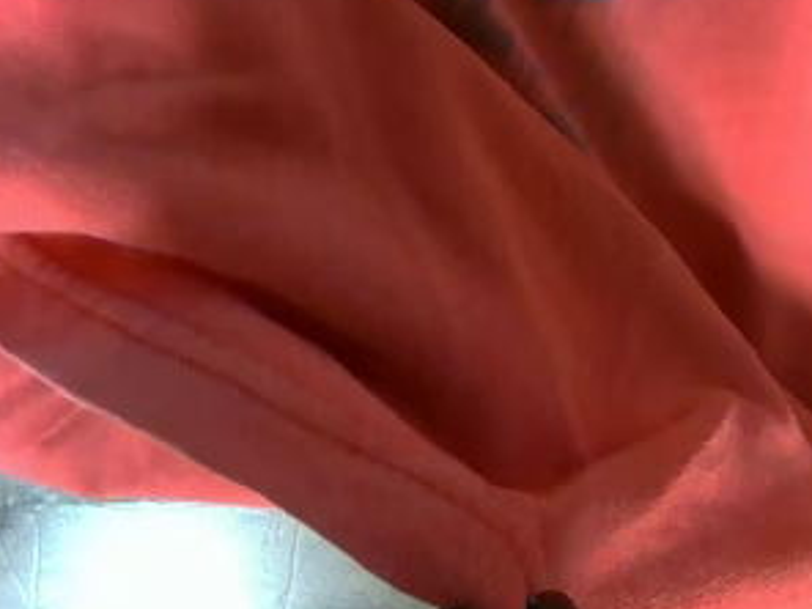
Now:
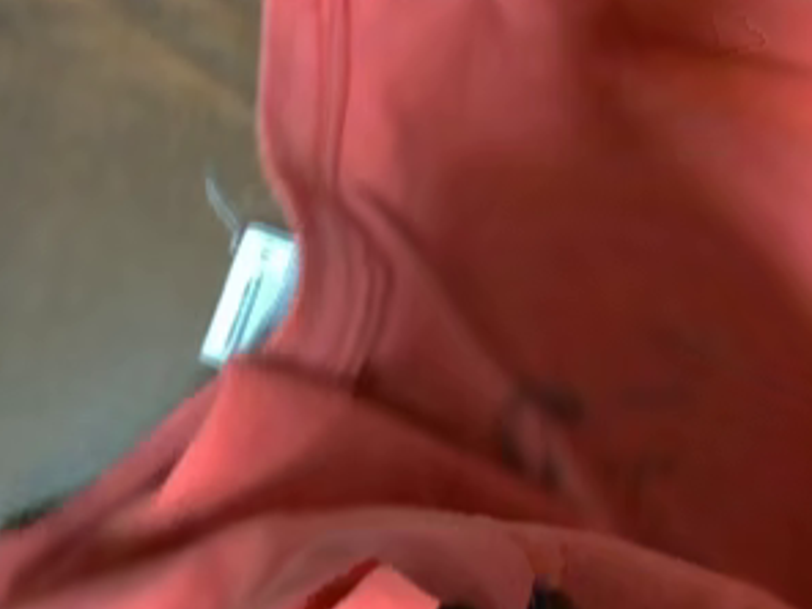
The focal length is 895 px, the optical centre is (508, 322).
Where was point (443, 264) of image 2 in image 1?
out of view
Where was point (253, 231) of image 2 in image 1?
out of view
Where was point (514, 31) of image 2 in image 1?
out of view
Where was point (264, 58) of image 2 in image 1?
out of view
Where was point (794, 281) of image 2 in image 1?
out of view
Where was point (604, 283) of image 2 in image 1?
out of view
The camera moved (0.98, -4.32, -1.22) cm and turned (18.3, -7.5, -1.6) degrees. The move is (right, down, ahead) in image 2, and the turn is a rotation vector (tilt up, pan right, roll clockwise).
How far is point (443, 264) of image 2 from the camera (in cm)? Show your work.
In image 1: out of view, so can't triangulate
Depth by eye ≈ 21.9 cm
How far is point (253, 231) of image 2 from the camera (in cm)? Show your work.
In image 1: out of view, so can't triangulate
Depth by eye ≈ 21.2 cm
